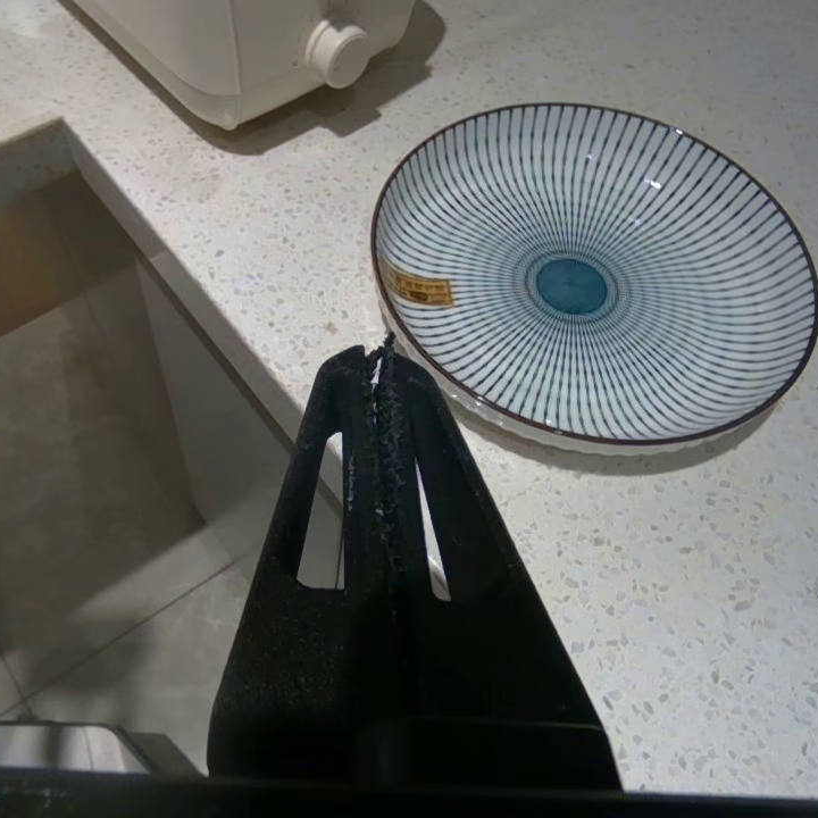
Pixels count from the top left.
1. Tell me how wide the striped bowl is. A rough figure will do.
approx. 18 centimetres
2. Quick one: depth of the striped bowl? A rough figure will do.
approx. 33 centimetres
